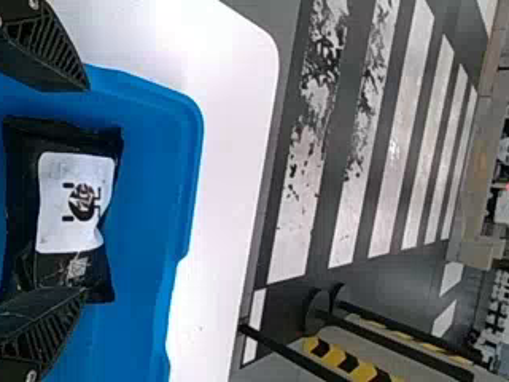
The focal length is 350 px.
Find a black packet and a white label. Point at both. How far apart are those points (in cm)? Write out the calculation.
Black packet: at (62, 156), depth ≈ 22.7 cm
White label: at (75, 175), depth ≈ 23.5 cm
Difference in the image plane ≈ 1.3 cm
Depth difference = 23.5 − 22.7 = 0.8 cm
Distance = √(difference in the image plane² + depth difference²) = √(1.3² + 0.8²) = 1.5 cm
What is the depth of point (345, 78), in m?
2.132
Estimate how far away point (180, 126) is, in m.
0.250
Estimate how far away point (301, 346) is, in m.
2.277
